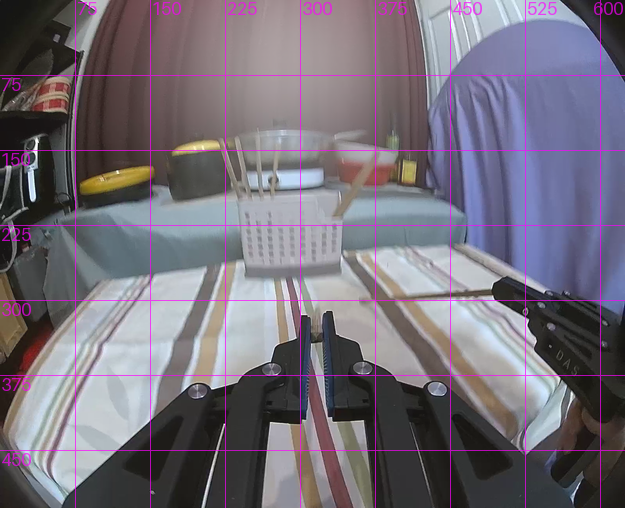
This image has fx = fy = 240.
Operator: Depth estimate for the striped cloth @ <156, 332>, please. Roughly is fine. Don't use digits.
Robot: twenty-eight centimetres
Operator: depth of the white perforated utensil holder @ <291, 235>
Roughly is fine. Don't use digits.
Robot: forty-one centimetres
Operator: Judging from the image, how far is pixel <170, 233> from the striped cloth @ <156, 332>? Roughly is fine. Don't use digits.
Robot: thirty-two centimetres
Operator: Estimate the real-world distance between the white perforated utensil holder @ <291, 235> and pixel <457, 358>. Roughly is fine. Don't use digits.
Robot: thirty-two centimetres
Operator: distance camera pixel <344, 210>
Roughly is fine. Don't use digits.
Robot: forty-one centimetres
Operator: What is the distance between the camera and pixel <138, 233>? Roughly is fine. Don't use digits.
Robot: forty-nine centimetres
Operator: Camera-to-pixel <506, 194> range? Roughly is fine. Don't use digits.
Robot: fifty-six centimetres
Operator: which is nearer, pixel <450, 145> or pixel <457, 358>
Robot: pixel <457, 358>
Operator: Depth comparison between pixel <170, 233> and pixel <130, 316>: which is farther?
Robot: pixel <170, 233>
